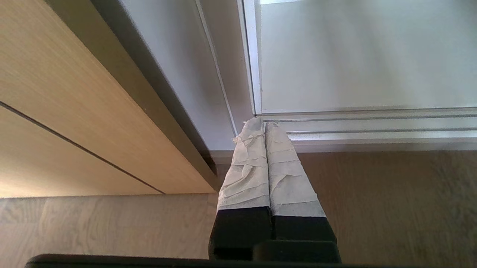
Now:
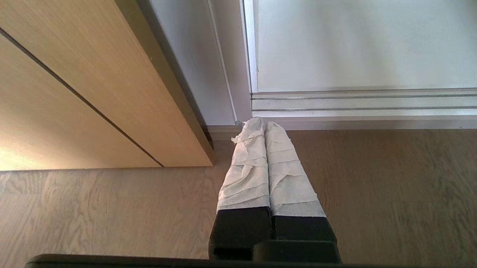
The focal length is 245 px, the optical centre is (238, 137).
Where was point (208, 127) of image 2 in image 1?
[211, 152]
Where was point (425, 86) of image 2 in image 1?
[439, 105]
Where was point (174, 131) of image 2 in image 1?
[174, 167]
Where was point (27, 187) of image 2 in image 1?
[24, 216]
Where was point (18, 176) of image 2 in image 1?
[14, 204]
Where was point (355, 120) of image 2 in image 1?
[365, 143]
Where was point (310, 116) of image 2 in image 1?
[317, 139]
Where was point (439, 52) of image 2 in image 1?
[453, 68]
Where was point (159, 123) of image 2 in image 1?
[157, 162]
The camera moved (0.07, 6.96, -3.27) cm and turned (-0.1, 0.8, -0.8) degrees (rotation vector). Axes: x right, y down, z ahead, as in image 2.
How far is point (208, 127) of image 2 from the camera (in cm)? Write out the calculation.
Match in image 1: (211, 152)
Lens distortion: small
Corrected for the turn = (211, 152) rotated by (0.1, -0.8, 0.8) degrees = (207, 151)
Parallax in y = 151 − 127 = 24 px
Pixels from centre = 151 − 137 = 14 px
Depth = (focal length × move down − pixels from centre × move ahead) ÷ parallax = (245 × 6.96 − 14 × (-3.27)) ÷ 24 = (1705.2 − (-45.78)) ÷ 24 = 1750.98 ÷ 24 = 73.0 cm
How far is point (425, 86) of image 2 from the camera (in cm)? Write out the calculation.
Match in image 1: (439, 105)
Lens distortion: small
Corrected for the turn = (439, 105) rotated by (0.1, -0.8, 0.8) degrees = (434, 108)
Parallax in y = 108 − 86 = 22 px
Pixels from centre = 108 − 137 = -29 px
Depth = (focal length × move down − pixels from centre × move ahead) ÷ parallax = (245 × 6.96 − (-29) × (-3.27)) ÷ 22 = (1705.2 − 94.83) ÷ 22 = 1610.37 ÷ 22 = 73.2 cm
